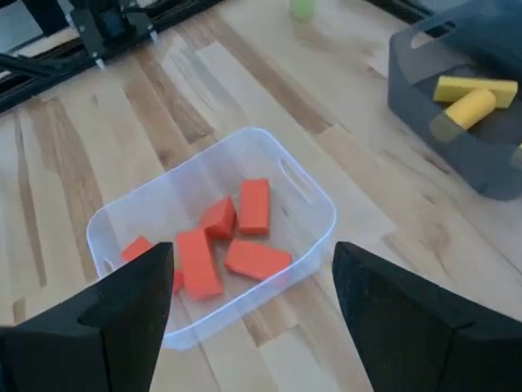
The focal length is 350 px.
Compared with the yellow block located at (455, 86), the small red block located at (219, 218) sits to the left in the photo.
The small red block located at (219, 218) is the target; the vertical direction the yellow block located at (455, 86) needs to travel in the image is down.
